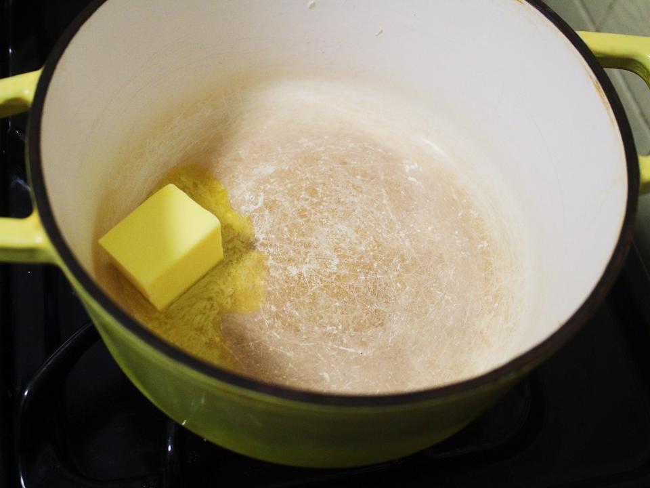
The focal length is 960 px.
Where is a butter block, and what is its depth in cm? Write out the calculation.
Position in the image: (165, 245)
Endpoints: (124, 274), (211, 213)
Size in pixels = √((211 − 124)² + (274 − 213)²) = 106 px
Actual size ≈ 4.3 cm
Distance from the camera = focal length × actual size ÷ size in pixels = 960 × 4.3 ÷ 106 = 38.9 cm
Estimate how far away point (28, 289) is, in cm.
39.5
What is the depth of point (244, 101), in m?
0.467
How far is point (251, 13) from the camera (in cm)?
43.2
